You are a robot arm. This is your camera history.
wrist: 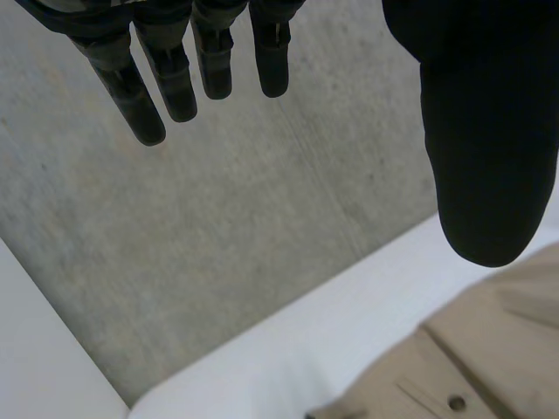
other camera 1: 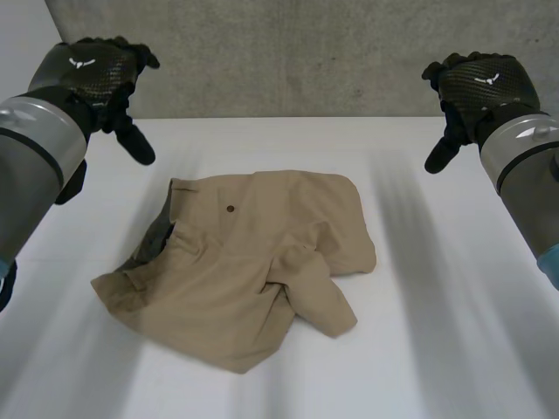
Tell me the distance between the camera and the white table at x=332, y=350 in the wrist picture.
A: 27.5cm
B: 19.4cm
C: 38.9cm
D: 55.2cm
D
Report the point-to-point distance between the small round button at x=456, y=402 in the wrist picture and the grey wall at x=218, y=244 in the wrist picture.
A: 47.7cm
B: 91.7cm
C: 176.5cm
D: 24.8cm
A
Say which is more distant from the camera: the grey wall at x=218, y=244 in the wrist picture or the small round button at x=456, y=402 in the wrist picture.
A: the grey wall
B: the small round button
A
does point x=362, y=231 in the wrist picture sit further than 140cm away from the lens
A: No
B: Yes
A
